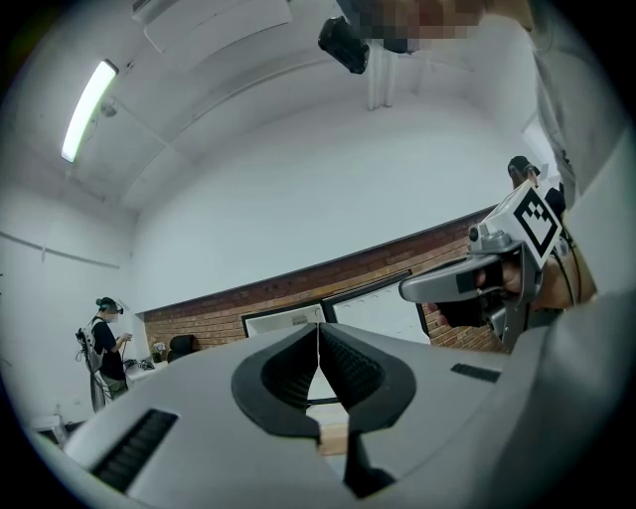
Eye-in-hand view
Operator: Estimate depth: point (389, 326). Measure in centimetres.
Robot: 49.9cm
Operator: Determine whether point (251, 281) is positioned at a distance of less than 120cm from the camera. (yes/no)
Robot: yes
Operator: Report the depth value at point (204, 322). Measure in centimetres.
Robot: 107.3cm
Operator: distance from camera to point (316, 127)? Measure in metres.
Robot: 1.152m
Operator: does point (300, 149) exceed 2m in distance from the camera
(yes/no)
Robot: no
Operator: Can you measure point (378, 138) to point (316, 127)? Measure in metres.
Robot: 0.569m
